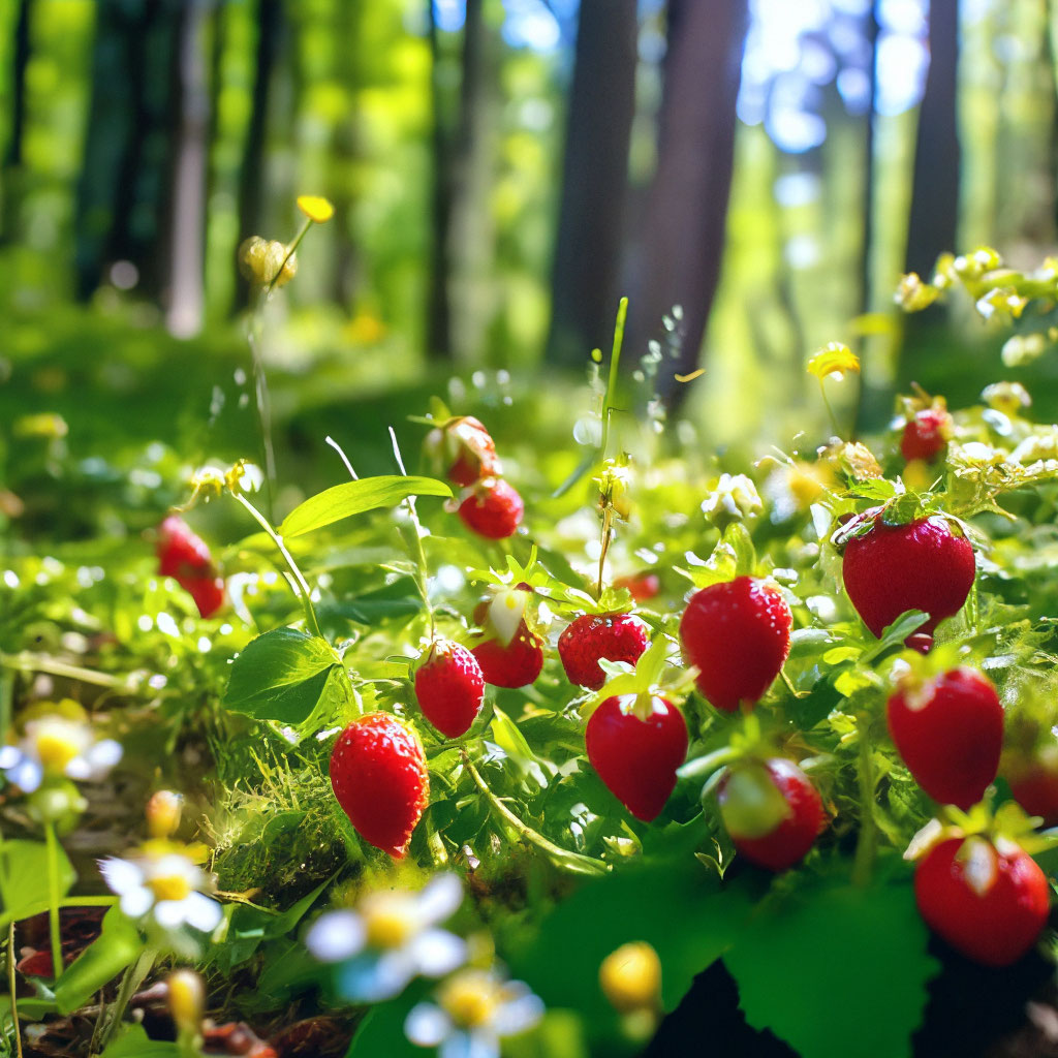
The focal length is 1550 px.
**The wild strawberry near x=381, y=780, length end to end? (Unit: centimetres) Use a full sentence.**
The object referred to as the wild strawberry near x=381, y=780 is roughly 2.3cm long.

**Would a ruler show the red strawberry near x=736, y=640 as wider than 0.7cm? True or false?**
true

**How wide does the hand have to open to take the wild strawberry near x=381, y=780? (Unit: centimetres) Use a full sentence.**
The real-world width of the wild strawberry near x=381, y=780 is close to 1.5cm.

